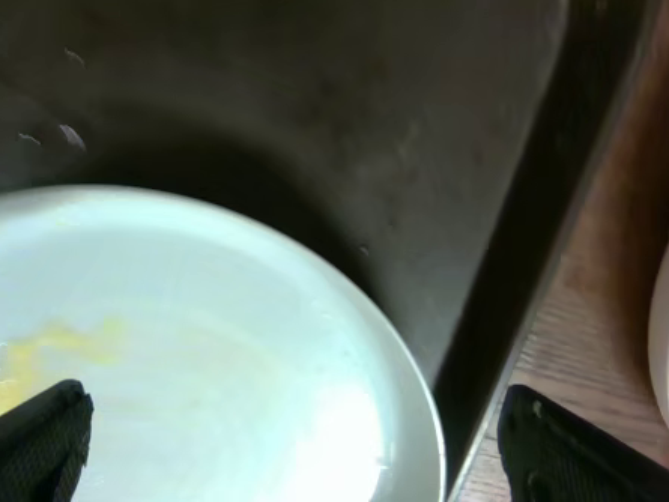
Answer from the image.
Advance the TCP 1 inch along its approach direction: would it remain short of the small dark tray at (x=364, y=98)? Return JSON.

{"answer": true}

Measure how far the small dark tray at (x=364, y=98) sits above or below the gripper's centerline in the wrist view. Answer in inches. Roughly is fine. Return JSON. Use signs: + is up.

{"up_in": 2}

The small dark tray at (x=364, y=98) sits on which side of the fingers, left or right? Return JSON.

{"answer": "right"}

